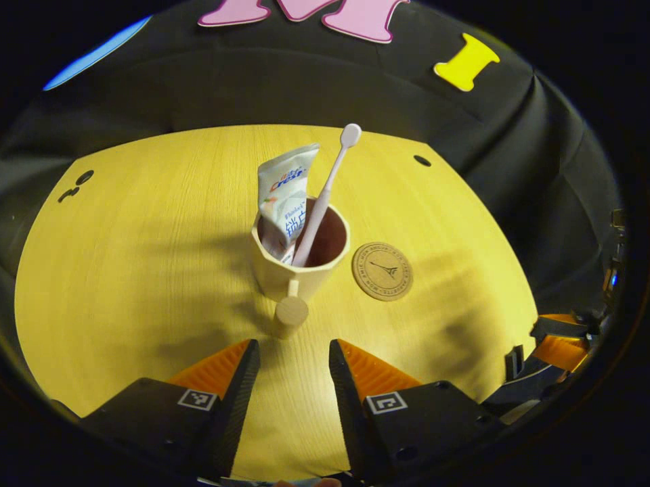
Q: distance camera the spot at (140, 286)
Roughly is fine. Don't use digits.
A: one hundred seventy-six millimetres
Q: Need the closer of the spot at (261, 90) and the spot at (118, 211) to the camera.
A: the spot at (118, 211)
Q: Determine the distance from the spot at (438, 304) to the spot at (453, 180). Roughly is fine. Don't use digits.
A: four hundred twenty-one millimetres
Q: What's the front-to-back distance from the spot at (378, 176) to the spot at (453, 180), relative to the camera? Roughly is fine. Don't use digits.
A: eighty-six millimetres
Q: Say the depth of the spot at (438, 304). Roughly is fine. Don't use digits.
A: two hundred sixty-one millimetres
